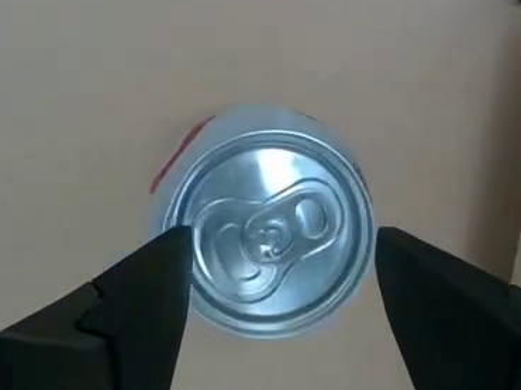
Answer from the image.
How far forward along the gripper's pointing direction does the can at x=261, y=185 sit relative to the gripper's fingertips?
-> 0.4 inches
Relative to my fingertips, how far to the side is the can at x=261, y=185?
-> Left by 0.2 inches
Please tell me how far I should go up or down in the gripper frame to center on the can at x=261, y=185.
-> Up by 0.4 inches
